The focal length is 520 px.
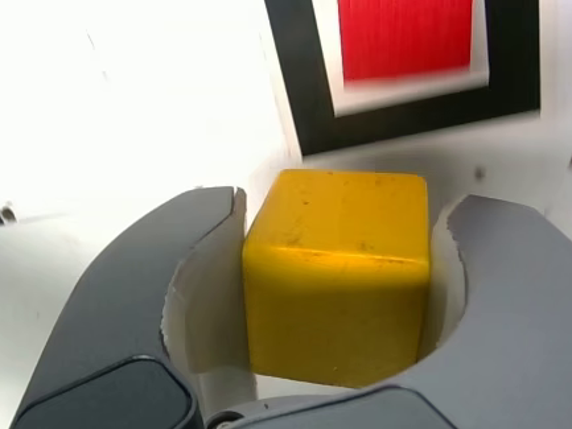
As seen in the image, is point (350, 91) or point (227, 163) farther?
point (227, 163)

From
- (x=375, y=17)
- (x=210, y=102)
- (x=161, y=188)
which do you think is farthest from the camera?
(x=161, y=188)

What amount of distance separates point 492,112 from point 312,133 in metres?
0.07

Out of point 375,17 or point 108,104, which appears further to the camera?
point 108,104

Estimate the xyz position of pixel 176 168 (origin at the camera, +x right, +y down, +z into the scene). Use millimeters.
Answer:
(-53, -22, 244)

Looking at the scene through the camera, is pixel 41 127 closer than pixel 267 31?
No

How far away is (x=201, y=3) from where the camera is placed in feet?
0.69

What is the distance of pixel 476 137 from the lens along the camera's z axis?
8.77 inches

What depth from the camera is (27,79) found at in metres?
0.23

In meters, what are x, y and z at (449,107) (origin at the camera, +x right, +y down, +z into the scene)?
(0.066, -0.043, 0.218)

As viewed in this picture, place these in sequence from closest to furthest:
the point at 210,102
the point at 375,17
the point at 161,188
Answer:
the point at 375,17 < the point at 210,102 < the point at 161,188

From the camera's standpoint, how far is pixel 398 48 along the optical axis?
21.0 centimetres

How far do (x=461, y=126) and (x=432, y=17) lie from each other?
0.148 ft

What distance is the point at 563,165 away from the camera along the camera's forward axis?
8.82 inches

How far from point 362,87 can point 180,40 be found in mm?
79

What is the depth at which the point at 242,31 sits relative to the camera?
0.700ft

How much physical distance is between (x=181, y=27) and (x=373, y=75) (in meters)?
0.08

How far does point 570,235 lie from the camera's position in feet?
0.78

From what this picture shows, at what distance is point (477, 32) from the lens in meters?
0.20

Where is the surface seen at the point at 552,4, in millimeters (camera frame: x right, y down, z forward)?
(96, -76, 198)

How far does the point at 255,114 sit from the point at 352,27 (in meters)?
0.05

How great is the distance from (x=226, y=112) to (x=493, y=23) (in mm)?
111

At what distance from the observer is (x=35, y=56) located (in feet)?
0.74
